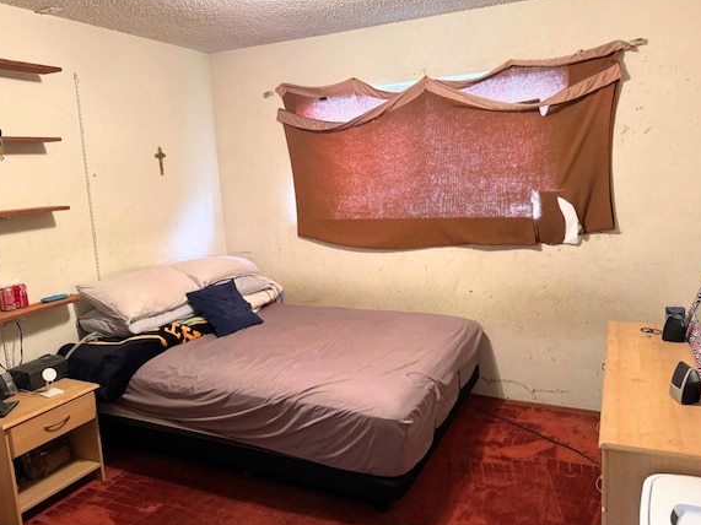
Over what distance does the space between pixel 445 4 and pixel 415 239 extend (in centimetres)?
145

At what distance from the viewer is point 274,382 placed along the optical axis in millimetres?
2578

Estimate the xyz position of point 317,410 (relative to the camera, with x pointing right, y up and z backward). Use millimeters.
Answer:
(-144, -642, -2383)

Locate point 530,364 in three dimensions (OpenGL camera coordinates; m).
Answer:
(1.15, -0.65, -3.52)

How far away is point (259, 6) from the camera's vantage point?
309 centimetres

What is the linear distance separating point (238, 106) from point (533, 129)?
2182mm

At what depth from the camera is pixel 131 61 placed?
3553mm

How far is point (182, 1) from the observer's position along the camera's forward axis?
293 centimetres

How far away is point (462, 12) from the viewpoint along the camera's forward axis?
3.38 meters

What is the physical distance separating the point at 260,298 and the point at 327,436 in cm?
160

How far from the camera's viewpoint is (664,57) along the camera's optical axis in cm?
297

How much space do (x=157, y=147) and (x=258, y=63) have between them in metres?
0.98

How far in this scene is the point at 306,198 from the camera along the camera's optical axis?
13.2ft

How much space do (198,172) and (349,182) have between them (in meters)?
1.19

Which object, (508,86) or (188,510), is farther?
(508,86)

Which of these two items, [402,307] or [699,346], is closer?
[699,346]

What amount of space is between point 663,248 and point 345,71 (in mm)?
2279

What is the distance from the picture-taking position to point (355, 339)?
10.4 feet

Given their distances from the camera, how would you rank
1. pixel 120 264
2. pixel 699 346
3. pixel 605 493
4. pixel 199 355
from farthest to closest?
pixel 120 264
pixel 199 355
pixel 699 346
pixel 605 493

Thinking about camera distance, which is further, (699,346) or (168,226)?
(168,226)

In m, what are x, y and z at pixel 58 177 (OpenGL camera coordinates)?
(-1.66, 0.48, -3.10)

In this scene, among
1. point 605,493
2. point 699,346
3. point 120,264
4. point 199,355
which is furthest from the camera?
point 120,264

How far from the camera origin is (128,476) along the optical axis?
2860 millimetres
